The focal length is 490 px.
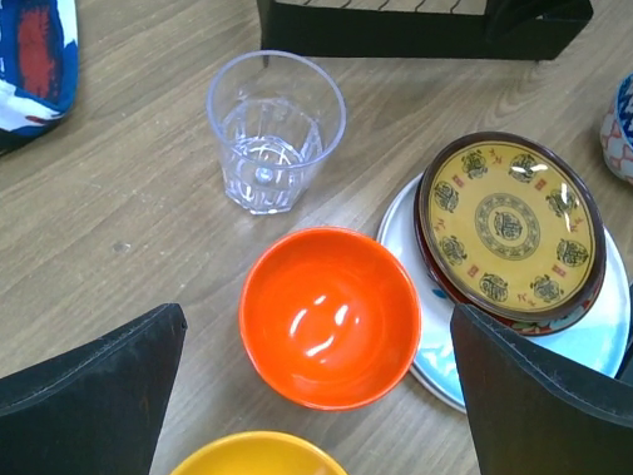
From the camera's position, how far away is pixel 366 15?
370 mm

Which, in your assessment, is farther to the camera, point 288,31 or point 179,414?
point 288,31

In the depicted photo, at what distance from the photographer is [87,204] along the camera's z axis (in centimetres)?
34.7

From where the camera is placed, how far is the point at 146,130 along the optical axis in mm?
375

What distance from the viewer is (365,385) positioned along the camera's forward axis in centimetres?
29.3

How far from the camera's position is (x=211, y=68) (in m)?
0.406

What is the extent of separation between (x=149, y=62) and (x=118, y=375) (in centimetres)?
34.6

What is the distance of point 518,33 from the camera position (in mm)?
410

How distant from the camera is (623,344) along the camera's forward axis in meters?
0.360

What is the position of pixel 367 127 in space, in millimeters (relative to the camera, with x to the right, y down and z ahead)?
(43, -92, 414)

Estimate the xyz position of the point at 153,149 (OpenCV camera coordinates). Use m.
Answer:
(-0.121, -0.065, 0.371)

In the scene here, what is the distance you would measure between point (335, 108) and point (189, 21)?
0.186 m

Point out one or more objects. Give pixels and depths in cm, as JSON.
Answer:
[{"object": "small orange bowl", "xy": [330, 318], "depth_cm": 32.0}]

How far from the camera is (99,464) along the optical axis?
0.099 meters

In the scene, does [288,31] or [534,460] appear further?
[288,31]

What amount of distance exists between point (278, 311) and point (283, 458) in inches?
3.55

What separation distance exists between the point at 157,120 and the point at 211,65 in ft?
0.222
